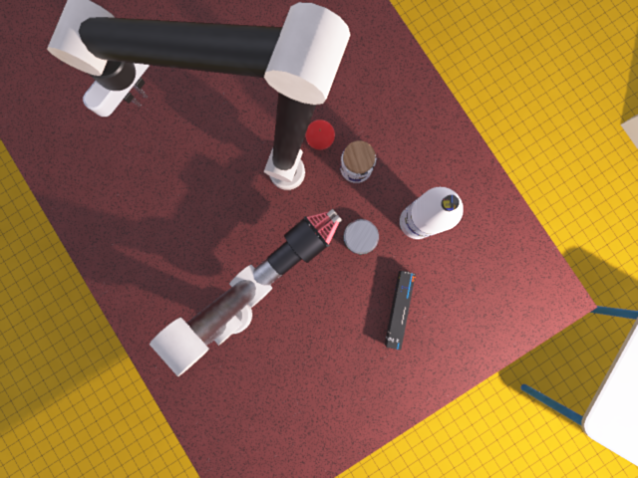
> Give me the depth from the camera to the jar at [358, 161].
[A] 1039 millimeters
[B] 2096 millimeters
[A] 1039 millimeters
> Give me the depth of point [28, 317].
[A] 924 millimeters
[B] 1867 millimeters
[B] 1867 millimeters
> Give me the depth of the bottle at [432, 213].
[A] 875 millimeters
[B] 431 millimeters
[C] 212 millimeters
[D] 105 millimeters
[A] 875 millimeters
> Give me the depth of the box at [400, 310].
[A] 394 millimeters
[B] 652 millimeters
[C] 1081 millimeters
[C] 1081 millimeters
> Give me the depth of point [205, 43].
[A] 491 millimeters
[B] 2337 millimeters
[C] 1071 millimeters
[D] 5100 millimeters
[A] 491 millimeters
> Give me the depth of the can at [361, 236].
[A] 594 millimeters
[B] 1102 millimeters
[B] 1102 millimeters
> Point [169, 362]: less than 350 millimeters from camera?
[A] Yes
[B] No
[B] No
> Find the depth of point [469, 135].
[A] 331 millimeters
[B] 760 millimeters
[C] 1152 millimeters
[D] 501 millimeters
[C] 1152 millimeters
